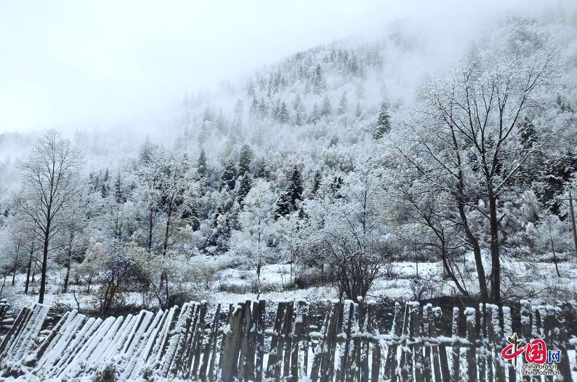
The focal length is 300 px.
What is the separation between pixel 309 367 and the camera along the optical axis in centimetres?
518

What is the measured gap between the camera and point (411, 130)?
11.3 metres

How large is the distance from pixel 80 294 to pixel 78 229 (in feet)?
14.8

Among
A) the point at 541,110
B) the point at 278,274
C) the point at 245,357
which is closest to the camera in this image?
the point at 245,357

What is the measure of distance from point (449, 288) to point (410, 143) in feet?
31.6

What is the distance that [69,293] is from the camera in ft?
75.1

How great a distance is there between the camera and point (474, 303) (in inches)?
412

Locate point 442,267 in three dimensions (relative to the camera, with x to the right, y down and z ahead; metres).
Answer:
(10.92, 5.41, 21.08)

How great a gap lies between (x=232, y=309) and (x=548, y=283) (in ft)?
62.1

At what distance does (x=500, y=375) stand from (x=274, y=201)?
111 feet

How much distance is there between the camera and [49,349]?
19.1 ft

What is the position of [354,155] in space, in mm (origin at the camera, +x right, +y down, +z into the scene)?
(14916, -7971, 67250)

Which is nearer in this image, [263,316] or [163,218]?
[263,316]

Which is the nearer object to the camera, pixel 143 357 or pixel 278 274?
pixel 143 357

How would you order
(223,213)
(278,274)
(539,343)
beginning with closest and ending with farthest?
(539,343) < (278,274) < (223,213)

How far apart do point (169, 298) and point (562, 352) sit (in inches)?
527

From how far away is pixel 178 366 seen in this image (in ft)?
15.9

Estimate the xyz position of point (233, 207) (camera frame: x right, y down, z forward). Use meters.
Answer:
(-10.25, 3.00, 55.66)

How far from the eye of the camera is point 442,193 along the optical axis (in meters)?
11.0

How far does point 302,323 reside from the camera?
4258 millimetres

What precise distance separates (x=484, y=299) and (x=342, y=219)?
9.32 m

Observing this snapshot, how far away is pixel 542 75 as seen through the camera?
959 cm

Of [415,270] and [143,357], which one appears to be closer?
[143,357]
